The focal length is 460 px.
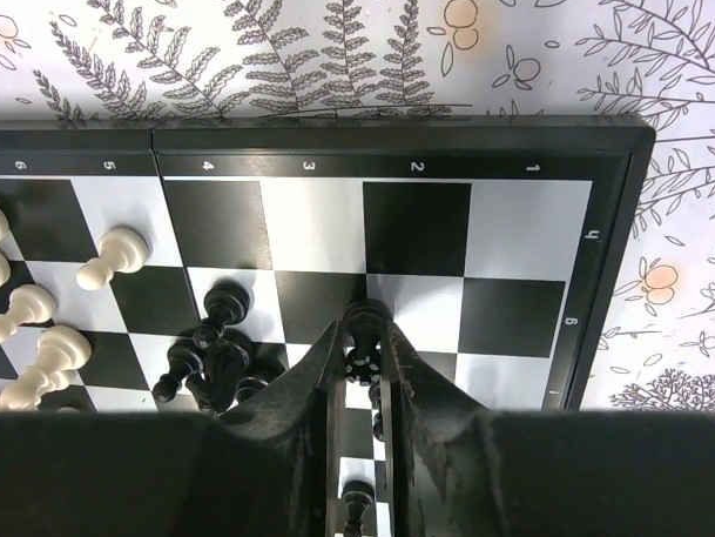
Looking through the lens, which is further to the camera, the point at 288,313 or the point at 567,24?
the point at 288,313

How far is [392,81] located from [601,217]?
0.072m

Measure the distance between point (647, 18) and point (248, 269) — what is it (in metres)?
0.136

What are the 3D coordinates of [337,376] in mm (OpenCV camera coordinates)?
(-5, 27, 113)

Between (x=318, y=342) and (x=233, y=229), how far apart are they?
51 millimetres

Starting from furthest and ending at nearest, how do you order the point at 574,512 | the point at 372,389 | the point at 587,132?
1. the point at 372,389
2. the point at 587,132
3. the point at 574,512

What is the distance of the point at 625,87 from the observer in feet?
0.416

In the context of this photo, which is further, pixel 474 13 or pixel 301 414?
pixel 474 13

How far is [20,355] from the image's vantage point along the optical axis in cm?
19.9

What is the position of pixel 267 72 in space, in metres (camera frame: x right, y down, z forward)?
(-0.027, -0.059, 0.140)

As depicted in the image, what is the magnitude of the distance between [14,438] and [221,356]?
0.447 ft

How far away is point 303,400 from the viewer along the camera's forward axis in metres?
0.085

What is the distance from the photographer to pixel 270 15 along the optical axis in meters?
0.132

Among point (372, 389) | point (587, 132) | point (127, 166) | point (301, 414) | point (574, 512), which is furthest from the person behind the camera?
point (372, 389)

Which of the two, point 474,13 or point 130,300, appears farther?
point 130,300

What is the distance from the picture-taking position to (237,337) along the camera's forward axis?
0.171 m

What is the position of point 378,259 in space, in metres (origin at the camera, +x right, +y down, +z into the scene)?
(0.007, -0.003, 0.148)

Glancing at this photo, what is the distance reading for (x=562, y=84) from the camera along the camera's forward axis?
0.423 ft

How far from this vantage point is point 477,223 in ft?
0.449

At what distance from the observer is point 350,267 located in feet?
0.496

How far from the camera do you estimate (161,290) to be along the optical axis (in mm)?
168

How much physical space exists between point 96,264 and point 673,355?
205mm

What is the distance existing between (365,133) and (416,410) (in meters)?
0.081
